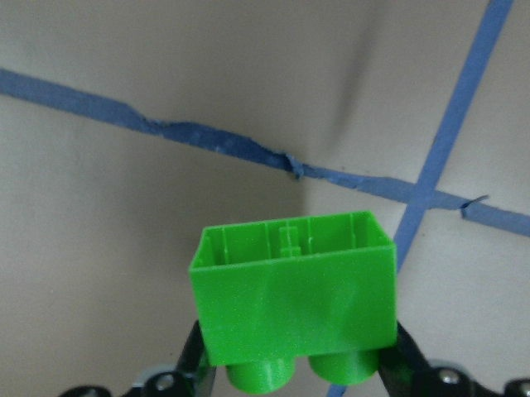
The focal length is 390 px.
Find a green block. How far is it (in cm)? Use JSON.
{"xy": [295, 287], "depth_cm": 11.6}
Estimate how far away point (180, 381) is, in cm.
10.9
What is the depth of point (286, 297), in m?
0.116
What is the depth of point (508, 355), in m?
0.215
